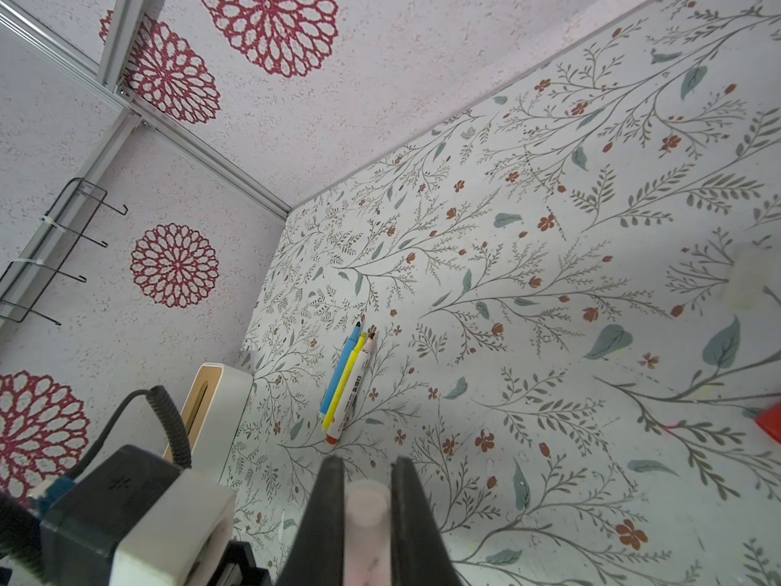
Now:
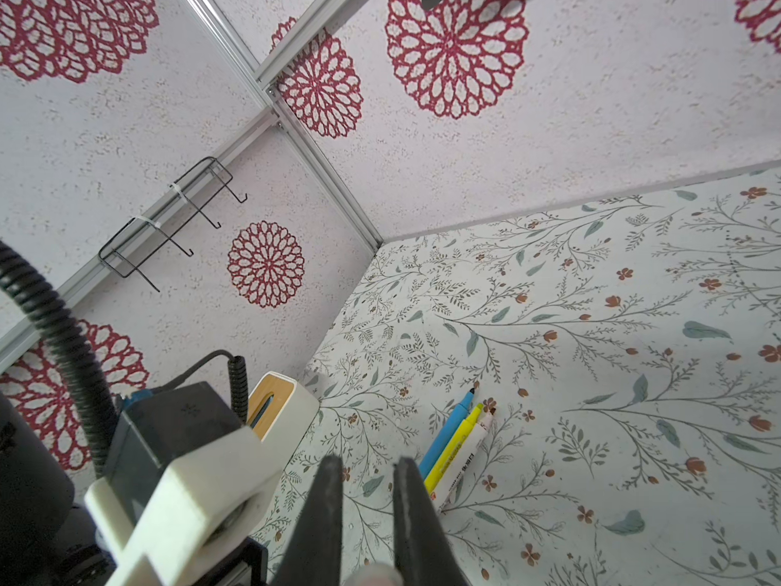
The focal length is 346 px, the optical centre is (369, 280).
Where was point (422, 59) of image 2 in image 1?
[250, 25]
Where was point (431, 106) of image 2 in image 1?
[277, 69]
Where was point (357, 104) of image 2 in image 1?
[211, 84]
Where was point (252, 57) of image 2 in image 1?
[89, 60]
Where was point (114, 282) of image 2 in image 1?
[14, 330]
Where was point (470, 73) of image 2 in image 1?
[297, 29]
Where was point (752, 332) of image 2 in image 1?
[534, 210]
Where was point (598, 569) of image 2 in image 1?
[440, 430]
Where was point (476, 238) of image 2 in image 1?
[358, 185]
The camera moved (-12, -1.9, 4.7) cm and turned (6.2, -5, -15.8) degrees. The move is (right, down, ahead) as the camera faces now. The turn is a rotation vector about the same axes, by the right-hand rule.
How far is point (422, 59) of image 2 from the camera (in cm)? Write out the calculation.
Same point in image 1: (250, 25)
Lens distortion: small, but non-square pixels can throw off triangulation
Estimated depth ≈ 53.6 cm
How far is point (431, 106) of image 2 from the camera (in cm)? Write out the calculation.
Same point in image 1: (277, 69)
Lens distortion: small, but non-square pixels can throw off triangulation
Estimated depth ≈ 58.0 cm
